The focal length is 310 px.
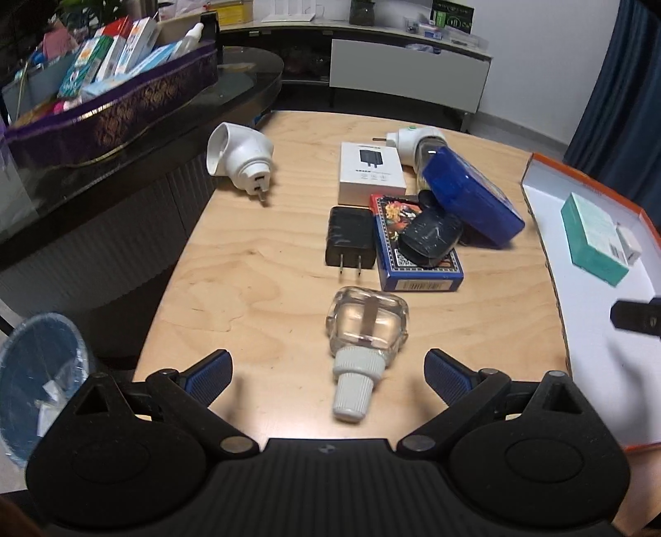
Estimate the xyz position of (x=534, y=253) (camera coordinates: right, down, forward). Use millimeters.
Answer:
(200, -28, 252)

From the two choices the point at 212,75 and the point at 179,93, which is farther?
the point at 212,75

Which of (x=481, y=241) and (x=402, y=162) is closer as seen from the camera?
(x=481, y=241)

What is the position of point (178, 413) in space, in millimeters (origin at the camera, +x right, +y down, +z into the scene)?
(-40, 35, 69)

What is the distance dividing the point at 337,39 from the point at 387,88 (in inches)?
10.95

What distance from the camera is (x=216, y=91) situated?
0.309 meters

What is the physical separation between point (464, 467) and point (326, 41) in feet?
4.457

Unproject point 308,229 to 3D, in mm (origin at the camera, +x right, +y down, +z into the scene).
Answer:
(-17, -44, 249)

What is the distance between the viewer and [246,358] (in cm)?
18.0

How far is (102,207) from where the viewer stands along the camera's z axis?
0.209 m

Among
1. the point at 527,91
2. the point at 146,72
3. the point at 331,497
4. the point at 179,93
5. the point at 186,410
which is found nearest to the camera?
the point at 331,497

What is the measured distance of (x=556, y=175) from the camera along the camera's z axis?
297 millimetres

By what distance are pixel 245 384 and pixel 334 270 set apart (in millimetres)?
103

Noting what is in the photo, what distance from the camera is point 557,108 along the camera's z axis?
118.1 centimetres

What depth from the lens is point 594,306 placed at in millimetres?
215

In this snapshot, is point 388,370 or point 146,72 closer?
point 388,370

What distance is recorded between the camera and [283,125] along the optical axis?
372 mm

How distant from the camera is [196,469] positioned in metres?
0.049

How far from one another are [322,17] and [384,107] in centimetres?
57.7

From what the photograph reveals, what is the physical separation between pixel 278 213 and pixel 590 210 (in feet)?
1.144

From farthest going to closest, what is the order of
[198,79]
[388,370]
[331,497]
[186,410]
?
1. [198,79]
2. [388,370]
3. [186,410]
4. [331,497]

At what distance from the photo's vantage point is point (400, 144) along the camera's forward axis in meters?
0.292

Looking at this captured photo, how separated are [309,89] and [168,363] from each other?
1583 millimetres
